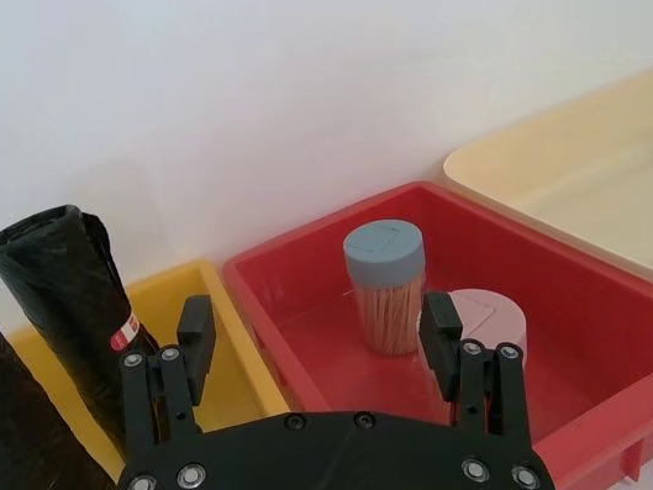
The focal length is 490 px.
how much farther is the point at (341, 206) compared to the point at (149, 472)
Measured from the camera, the point at (341, 206) sits behind the point at (149, 472) by 30 centimetres.
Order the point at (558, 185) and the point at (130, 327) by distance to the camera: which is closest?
Looking at the point at (558, 185) and the point at (130, 327), the camera sits closer to the point at (130, 327).
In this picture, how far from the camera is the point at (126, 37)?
In this image, the depth of the point at (126, 37) is roughly 29 centimetres.
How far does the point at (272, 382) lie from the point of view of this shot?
Looking through the camera, the point at (272, 382) is about 24 centimetres away.
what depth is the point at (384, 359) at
From the look of it, the point at (384, 359) is 34 centimetres from the camera.
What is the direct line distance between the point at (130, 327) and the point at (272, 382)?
distance from the point at (130, 327) to the point at (272, 382) is roughly 9 centimetres
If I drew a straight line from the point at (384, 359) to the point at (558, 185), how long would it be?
A straight line from the point at (384, 359) to the point at (558, 185) would be 28 centimetres long.
